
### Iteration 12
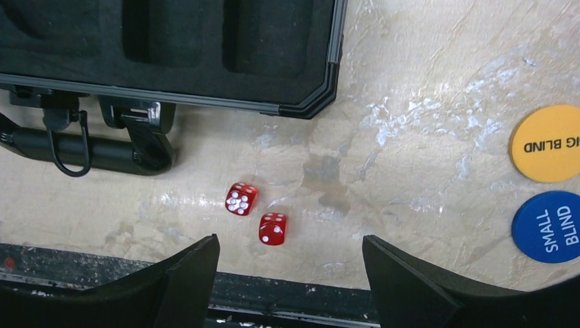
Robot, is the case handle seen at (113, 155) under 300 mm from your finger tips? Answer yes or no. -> Yes.

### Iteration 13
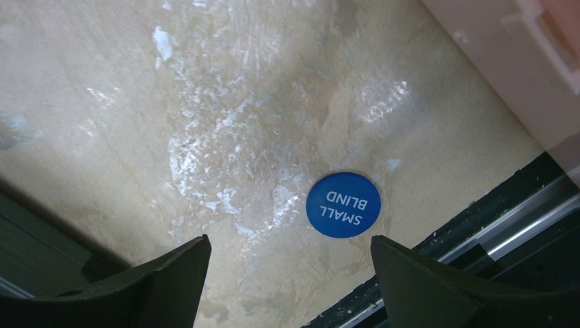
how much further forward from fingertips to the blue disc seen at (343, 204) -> 43 mm from the fingertips.
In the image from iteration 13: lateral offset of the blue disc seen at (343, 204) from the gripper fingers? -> Around 34 mm right.
